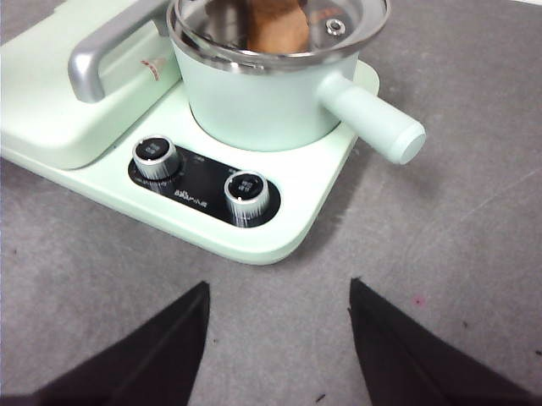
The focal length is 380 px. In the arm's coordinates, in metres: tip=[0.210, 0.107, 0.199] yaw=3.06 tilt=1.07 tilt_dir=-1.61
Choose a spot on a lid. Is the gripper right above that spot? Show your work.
Lid: at (264, 34)
Where the gripper would land: below the picture
Offset right in the picture ≈ -0.014 m
Offset up in the picture ≈ 0.238 m
Picture right, in the arm's axes = (cos(yaw), sin(yaw)) = (cos(3.06), sin(3.06)) = (-0.997, 0.082)
Picture up, in the arm's axes = (-sin(yaw), cos(yaw)) = (-0.082, -0.997)
Move = offset right * picture right + offset up * picture up = -0.014 * (-0.997, 0.082) + 0.238 * (-0.082, -0.997) = (-0.006, -0.238) m
Target = tip + move = (0.210, 0.107) + (-0.006, -0.238) = (0.204, -0.131) m
Distance to move = sqrt((-0.006)^2 + (-0.238)^2) = 0.238 m
Lined up (within 0.02 m)? 0.238 >= 0.02, so no
